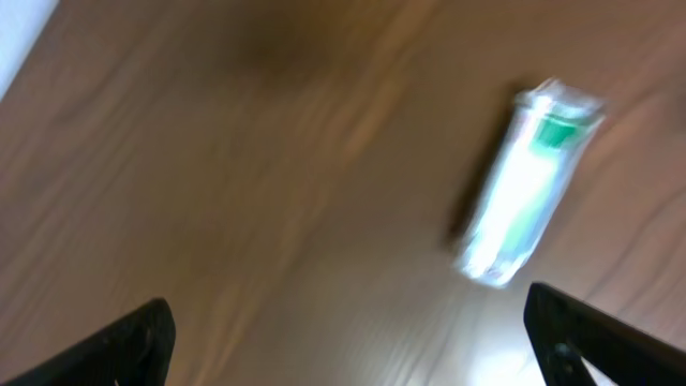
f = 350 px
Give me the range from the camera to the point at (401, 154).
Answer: 30.7 cm
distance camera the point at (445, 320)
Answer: 30.0 cm
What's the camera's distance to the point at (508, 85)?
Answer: 29.8 cm
